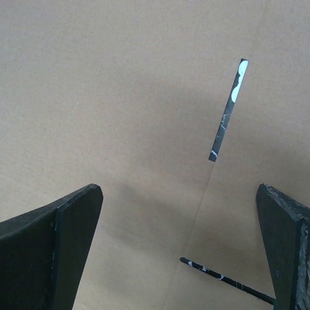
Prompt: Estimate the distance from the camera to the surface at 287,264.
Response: Approximately 9.9 cm

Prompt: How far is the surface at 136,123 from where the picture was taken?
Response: Approximately 17.6 cm

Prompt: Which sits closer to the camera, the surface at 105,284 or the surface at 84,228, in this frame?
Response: The surface at 84,228

